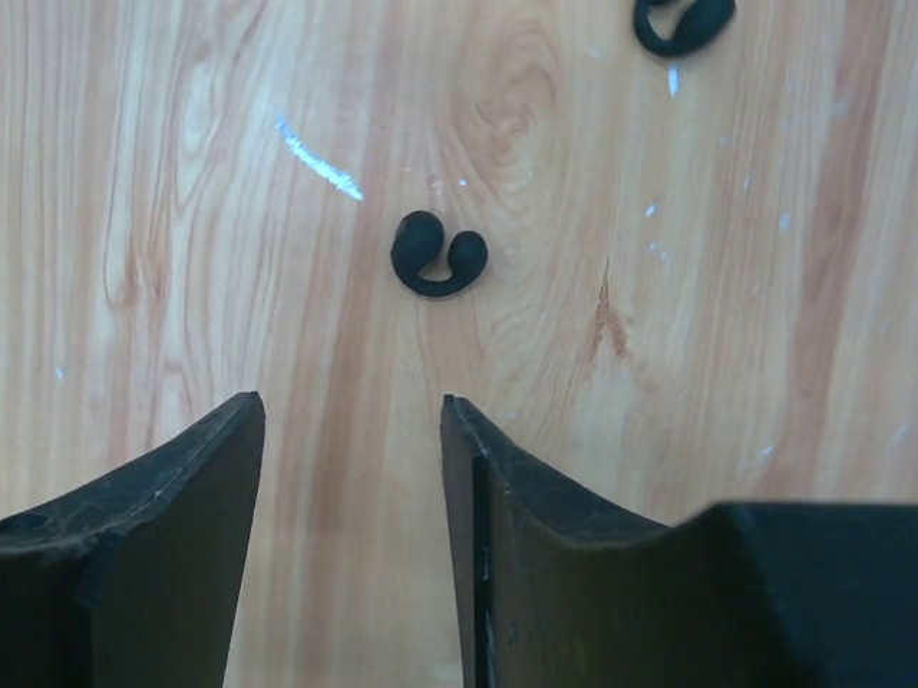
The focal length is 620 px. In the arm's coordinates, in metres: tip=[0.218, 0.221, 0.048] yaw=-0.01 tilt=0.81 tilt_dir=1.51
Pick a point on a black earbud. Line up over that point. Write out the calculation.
Black earbud: pixel (416, 247)
Spot straight below the gripper: (347, 392)
Error right in the picture ≈ 0.020 m
Error up in the picture ≈ 0.042 m
Picture right, in the arm's axes = (cos(yaw), sin(yaw)) = (cos(-0.01), sin(-0.01)) = (1.000, -0.010)
Picture up, in the arm's axes = (-sin(yaw), cos(yaw)) = (0.010, 1.000)
Move = error right * picture right + error up * picture up = 0.020 * (1.000, -0.010) + 0.042 * (0.010, 1.000) = (0.020, 0.042) m
Target = tip + move = (0.218, 0.221) + (0.020, 0.042) = (0.238, 0.263) m
Length of the move = sqrt(0.020^2 + 0.042^2) = 0.047 m
Lined up before the move (within 0.02 m)? 0.047 >= 0.02, so no
